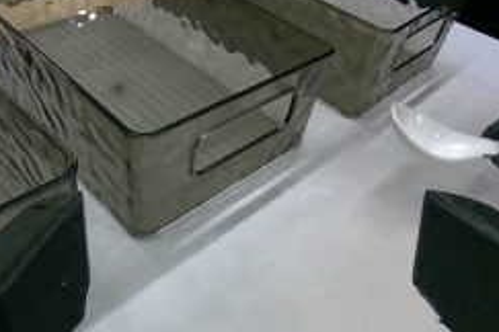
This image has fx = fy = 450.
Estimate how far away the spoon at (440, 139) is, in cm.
28.4
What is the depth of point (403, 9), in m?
0.431
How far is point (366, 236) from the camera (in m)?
0.273
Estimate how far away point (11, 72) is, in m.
0.284
